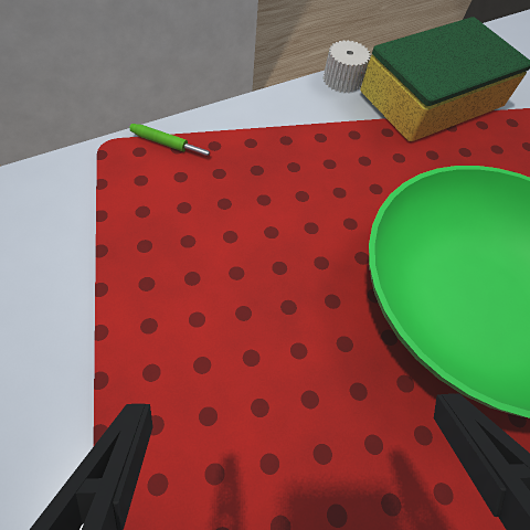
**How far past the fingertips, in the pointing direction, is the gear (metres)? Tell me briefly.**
0.26 m along the approach axis.

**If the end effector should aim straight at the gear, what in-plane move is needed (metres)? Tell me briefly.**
Approximately 0.06 m right and 0.10 m up.

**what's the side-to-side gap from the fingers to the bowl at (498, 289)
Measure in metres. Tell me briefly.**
Best guess: 0.13 m right.

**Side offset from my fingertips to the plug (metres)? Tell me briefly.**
For the plug: 0.06 m left.

